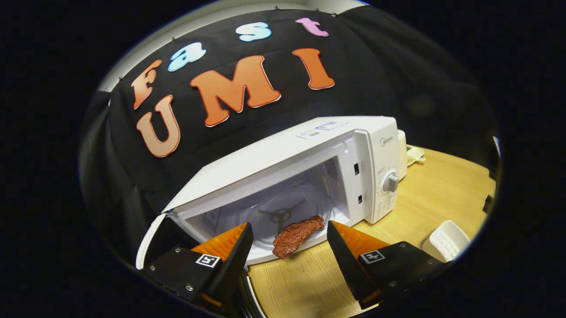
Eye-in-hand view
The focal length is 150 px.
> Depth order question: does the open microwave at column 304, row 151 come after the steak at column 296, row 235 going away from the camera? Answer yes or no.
No.
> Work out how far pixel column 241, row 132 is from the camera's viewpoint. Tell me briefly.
It's 59.7 cm away.
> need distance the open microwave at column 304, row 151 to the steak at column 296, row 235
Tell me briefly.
Looks like 18.9 cm.
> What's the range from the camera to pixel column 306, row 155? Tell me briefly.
Looks like 17.6 cm.
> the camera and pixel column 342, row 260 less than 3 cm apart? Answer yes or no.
No.
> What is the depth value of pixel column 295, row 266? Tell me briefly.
Around 22.3 cm.
